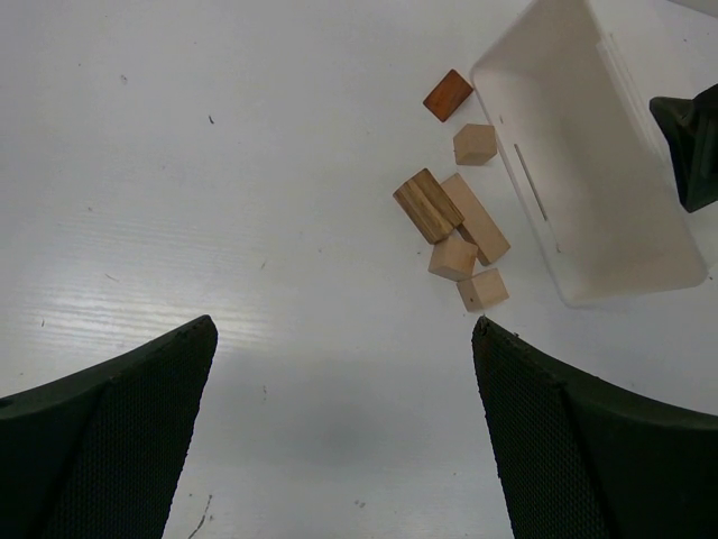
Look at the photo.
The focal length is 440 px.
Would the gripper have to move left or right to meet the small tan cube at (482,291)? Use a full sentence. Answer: Compared with the jaws, the small tan cube at (482,291) is off to the right.
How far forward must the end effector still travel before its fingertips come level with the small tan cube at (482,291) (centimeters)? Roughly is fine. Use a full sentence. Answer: The forward distance from the fingertips along the tool axis to the small tan cube at (482,291) is 15 centimeters.
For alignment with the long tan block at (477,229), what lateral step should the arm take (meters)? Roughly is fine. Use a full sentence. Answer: The horizontal offset in the image from the tool tip to the long tan block at (477,229) is 0.12 meters to the right.
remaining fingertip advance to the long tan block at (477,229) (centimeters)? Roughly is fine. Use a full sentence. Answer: The forward offset of the long tan block at (477,229) from the gripper's fingertips along the tool axis is 22 centimeters.
